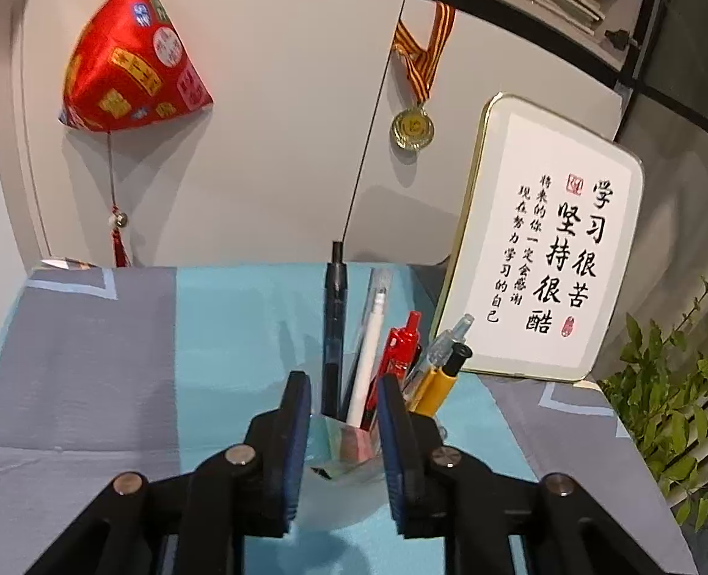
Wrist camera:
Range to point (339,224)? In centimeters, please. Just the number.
61.1
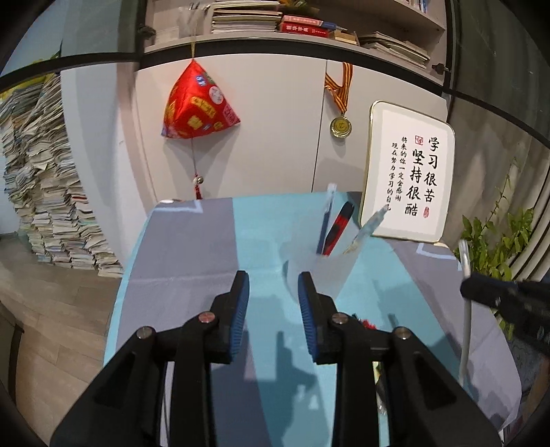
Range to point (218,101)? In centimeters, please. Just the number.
39.8
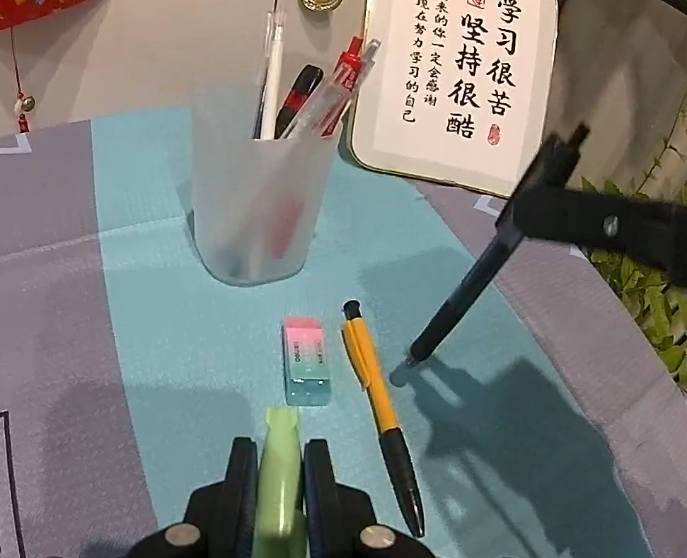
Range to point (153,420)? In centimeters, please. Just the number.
17.4
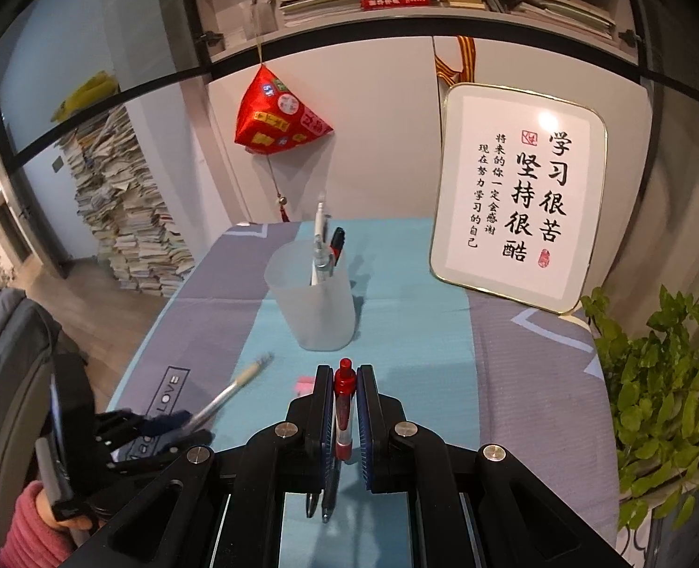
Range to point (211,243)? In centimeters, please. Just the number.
79.8
